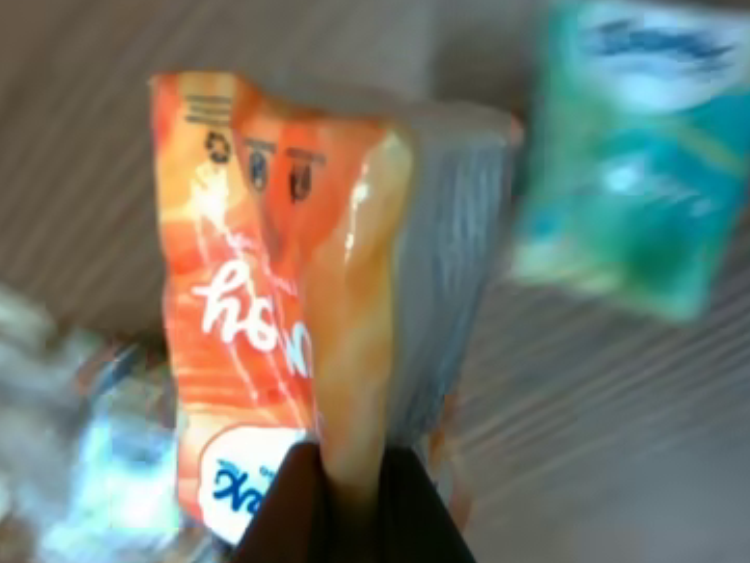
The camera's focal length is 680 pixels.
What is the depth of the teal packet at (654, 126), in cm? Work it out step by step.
True size: about 7.2 cm
Endpoints: (630, 307), (671, 4)
Size in the image = sqrt((671 - 630)^2 + (307 - 4)^2) = 306 px
Depth = focal length * true size / size in the image = 680 * 7.2 / 306 = 16.0 cm
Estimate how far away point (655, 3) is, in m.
0.171
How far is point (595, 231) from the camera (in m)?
0.163
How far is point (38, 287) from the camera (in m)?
0.277
